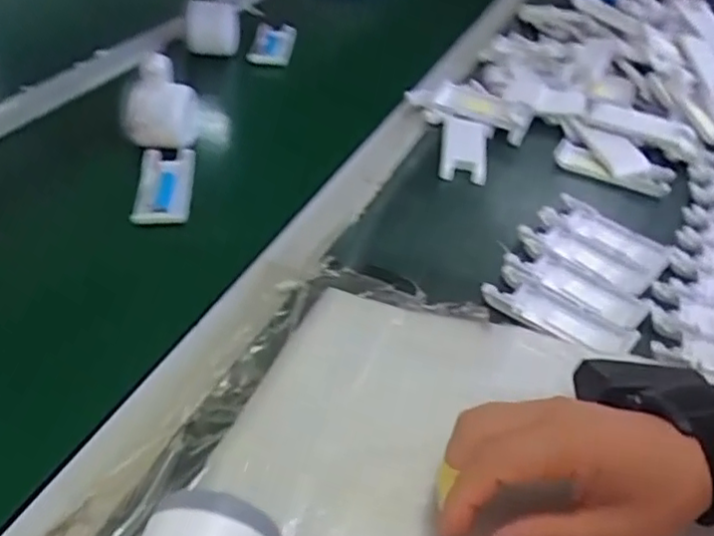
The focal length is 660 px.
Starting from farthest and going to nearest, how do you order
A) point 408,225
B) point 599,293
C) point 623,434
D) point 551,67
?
point 551,67, point 408,225, point 599,293, point 623,434

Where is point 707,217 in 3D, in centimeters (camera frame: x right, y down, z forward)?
(30.1, -4.3, 57.2)

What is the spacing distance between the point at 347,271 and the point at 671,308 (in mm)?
239

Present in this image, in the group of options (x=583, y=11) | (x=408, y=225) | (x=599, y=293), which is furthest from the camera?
(x=583, y=11)

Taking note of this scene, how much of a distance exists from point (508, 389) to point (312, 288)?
0.150 meters

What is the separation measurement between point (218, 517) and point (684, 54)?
0.721m

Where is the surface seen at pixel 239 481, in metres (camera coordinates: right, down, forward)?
(-0.060, 0.110, 0.342)

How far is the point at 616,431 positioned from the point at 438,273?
0.718 feet

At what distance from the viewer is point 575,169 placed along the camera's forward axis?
0.633 metres

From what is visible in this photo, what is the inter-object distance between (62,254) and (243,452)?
1.393 feet

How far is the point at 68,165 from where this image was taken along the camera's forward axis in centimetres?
63.8

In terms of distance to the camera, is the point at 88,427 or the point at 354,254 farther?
the point at 88,427

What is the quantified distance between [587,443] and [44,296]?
1.955 feet

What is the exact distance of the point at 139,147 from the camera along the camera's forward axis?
608 mm

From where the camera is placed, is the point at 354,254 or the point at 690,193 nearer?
the point at 354,254

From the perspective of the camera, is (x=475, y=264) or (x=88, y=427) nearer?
(x=475, y=264)

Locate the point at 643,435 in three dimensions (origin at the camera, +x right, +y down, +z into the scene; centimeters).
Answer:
(13.9, 8.1, 32.1)

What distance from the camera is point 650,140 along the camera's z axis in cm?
64.4

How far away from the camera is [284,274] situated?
0.486m

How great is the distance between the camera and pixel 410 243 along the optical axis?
1.739 ft

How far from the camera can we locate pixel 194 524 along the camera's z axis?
270mm

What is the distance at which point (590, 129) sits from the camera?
65.7 centimetres

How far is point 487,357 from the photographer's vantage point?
0.431 m
